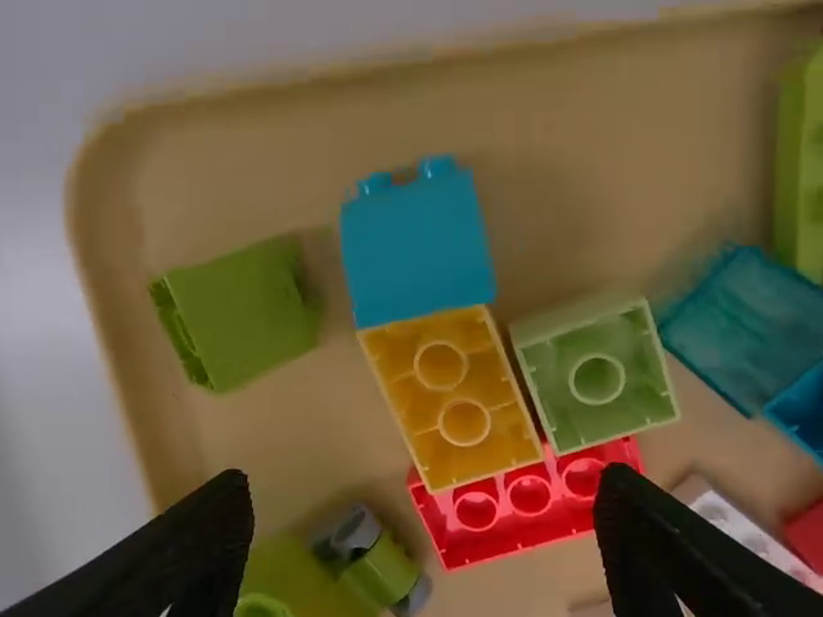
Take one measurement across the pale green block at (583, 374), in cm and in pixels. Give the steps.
Physical span ≈ 3.3 cm
Endpoints: (530, 391), (662, 351)
Span in pixels = √((662 − 530)² + (391 − 351)²) = 138 px
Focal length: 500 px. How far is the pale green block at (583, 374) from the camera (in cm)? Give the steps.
Depth = focal length × physical span ÷ span in pixels = 500 × 3.3 ÷ 138 = 12.0 cm
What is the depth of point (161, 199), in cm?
14.9
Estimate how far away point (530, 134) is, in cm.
13.6
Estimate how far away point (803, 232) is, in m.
0.118
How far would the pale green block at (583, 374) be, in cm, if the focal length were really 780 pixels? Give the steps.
Depth = focal length × physical span ÷ span in pixels = 780 × 3.3 ÷ 138 = 18.7 cm
